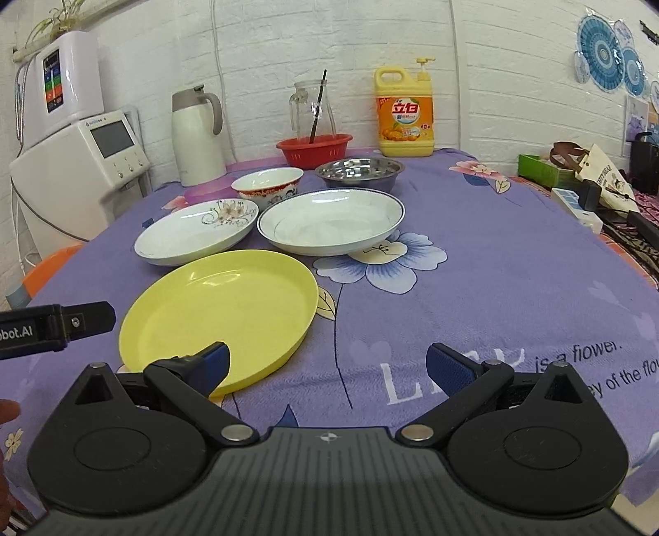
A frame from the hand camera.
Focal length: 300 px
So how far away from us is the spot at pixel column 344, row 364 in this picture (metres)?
0.203 m
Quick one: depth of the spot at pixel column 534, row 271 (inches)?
10.5 in
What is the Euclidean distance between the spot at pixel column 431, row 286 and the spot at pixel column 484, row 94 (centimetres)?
79.3 cm
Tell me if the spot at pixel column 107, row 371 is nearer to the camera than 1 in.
nope
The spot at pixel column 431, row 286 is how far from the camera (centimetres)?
26.8 cm
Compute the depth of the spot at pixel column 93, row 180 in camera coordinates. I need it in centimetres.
59.4 cm
